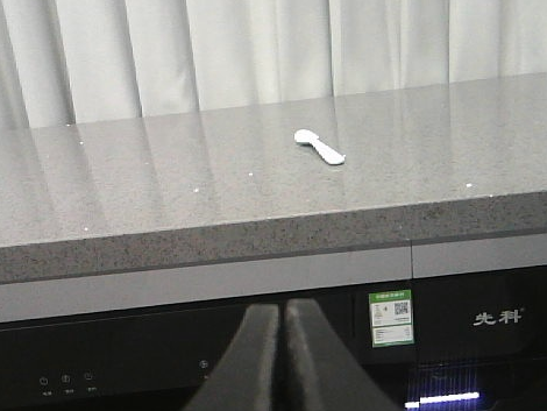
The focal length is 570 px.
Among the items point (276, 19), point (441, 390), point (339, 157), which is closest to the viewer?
point (441, 390)

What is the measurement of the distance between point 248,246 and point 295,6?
67.6 centimetres

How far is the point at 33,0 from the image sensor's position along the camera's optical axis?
3.722ft

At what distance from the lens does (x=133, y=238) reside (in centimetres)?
57.4

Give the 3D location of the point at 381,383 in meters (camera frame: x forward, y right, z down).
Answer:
(0.644, 0.119, 0.196)

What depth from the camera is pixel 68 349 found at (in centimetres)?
62.5

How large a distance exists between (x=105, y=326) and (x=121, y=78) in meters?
0.673

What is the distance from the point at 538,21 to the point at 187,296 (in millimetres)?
910

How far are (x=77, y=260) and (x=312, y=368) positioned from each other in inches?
21.00

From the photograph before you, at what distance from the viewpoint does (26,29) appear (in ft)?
3.762

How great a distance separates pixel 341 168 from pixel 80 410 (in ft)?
1.319

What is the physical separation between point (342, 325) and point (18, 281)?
337 millimetres

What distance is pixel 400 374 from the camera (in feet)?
2.099

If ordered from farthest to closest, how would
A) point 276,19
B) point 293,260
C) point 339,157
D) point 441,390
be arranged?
point 276,19 → point 339,157 → point 441,390 → point 293,260

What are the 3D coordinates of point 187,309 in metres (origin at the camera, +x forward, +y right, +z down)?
(0.612, -0.090, 0.109)

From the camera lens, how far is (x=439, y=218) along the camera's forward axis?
1.835 feet

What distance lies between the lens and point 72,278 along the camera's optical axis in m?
0.594

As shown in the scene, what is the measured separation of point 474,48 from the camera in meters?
1.119

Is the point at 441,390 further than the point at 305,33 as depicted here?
No

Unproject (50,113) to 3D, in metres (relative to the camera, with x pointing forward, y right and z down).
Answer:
(1.197, -0.458, -0.189)

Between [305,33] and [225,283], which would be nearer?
[225,283]

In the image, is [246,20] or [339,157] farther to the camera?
[246,20]

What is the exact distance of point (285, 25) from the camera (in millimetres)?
1110
